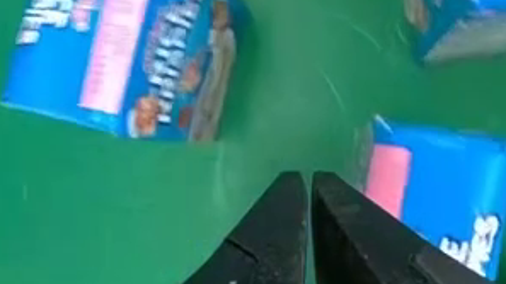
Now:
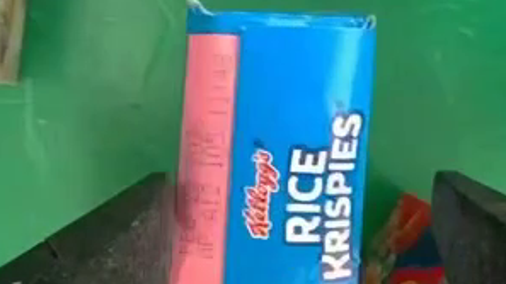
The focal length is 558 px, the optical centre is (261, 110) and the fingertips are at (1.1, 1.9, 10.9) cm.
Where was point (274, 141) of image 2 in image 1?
[429, 229]
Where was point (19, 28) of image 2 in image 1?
[221, 100]
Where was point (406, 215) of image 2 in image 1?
out of view
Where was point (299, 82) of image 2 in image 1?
[453, 190]
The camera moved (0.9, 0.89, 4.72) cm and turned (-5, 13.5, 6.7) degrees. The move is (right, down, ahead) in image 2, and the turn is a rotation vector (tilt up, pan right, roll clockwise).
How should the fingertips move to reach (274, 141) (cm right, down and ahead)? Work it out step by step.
Match in image 1: (429, 229)
Lens distortion: small
With the camera's turn undone = (429, 229) rotated by (5, -13.5, -6.7) degrees = (301, 163)
Parallax in x = 301 - 274 = 27 px
Pixels from centre = 301 - 261 = 40 px
Depth = (focal length × move right - pixels from centre × move ahead) / parallax = (558 × 0.9 - 40 × 4.72) / 27 = (502.2 - 188.8) / 27 = 313.4 / 27 = 11.6 cm
Right of the camera = (x - centre x) × depth / focal length = (274 - 261) × 11.6 / 558 = 0.3 cm
Down from the camera = (y - centre y) × depth / focal length = (141 - 110) × 11.6 / 558 = 0.6 cm
Offset = (right, down, depth) - fingertips = (0.3, 0.6, 11.6) - (1.1, 1.9, 10.9) = (-0.8, -1.3, 0.7) cm
Between the fingers? maybe
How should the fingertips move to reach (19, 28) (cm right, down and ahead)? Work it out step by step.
Match in image 1: (221, 100)
Lens distortion: small
With the camera's turn undone = (221, 100) rotated by (5, -13.5, -6.7) degrees = (80, 62)
Parallax in x = 80 - 19 = 61 px
Pixels from centre = 80 - 261 = -181 px
Depth = (focal length × move right - pixels from centre × move ahead) / parallax = (558 × 0.9 - (-181) × 4.72) / 61 = (502.2 - (-854.32)) / 61 = 1356.52 / 61 = 22.2 cm
Right of the camera = (x - centre x) × depth / focal length = (19 - 261) × 22.2 / 558 = -9.6 cm
Down from the camera = (y - centre y) × depth / focal length = (28 - 110) × 22.2 / 558 = -3.3 cm
Offset = (right, down, depth) - fingertips = (-9.6, -3.3, 22.2) - (1.1, 1.9, 10.9) = (-10.7, -5.2, 11.3) cm
Between the fingers? no
